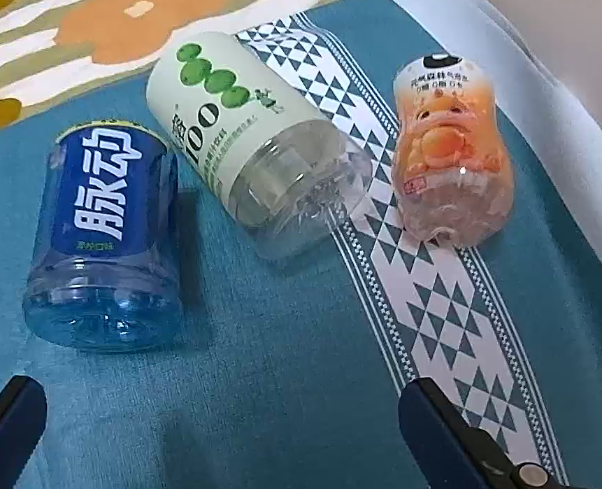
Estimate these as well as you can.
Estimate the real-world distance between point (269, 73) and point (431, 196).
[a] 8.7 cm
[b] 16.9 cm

[a] 8.7 cm

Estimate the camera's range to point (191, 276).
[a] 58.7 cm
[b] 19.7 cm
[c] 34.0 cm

[b] 19.7 cm

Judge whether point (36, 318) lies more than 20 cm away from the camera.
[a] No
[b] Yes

[a] No

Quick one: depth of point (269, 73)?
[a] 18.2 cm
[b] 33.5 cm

[a] 18.2 cm

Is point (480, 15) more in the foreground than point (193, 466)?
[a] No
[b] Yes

[a] No

